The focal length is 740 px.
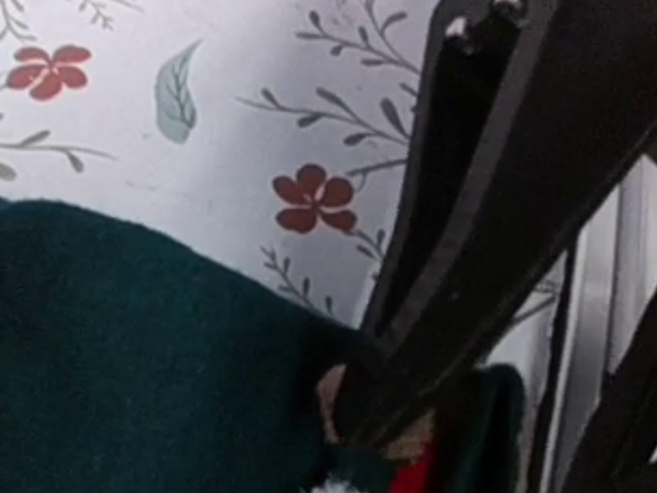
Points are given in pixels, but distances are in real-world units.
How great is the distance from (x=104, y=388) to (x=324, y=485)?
0.117ft

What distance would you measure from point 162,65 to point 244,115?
0.022 meters

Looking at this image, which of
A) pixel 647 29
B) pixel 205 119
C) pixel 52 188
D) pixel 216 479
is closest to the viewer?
pixel 647 29

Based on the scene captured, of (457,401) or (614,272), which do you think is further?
(614,272)

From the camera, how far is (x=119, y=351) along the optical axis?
10.2 cm

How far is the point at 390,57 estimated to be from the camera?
0.603 ft

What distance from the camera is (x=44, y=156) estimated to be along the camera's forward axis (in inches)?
5.24

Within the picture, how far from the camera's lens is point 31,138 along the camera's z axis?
0.135 m

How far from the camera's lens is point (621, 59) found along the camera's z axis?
0.237 ft

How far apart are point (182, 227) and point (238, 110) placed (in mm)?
34

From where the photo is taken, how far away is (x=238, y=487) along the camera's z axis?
100 millimetres

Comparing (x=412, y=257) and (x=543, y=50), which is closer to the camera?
(x=543, y=50)

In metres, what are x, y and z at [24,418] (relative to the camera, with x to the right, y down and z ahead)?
(-0.042, 0.022, 0.093)

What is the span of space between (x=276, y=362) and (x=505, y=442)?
0.037m

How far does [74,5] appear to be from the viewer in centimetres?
15.9

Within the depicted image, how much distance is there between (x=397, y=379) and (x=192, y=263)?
42mm

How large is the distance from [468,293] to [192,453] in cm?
4.5

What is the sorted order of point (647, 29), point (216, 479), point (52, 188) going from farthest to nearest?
point (52, 188) > point (216, 479) > point (647, 29)

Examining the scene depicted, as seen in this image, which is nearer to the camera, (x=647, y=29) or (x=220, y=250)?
(x=647, y=29)

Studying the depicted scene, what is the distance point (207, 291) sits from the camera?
113 millimetres

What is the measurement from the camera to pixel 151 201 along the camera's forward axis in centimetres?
13.5

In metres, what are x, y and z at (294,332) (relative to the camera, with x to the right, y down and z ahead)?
(-0.006, 0.014, 0.118)

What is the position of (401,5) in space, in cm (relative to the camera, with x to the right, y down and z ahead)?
(1.9, -6.8, 19.9)
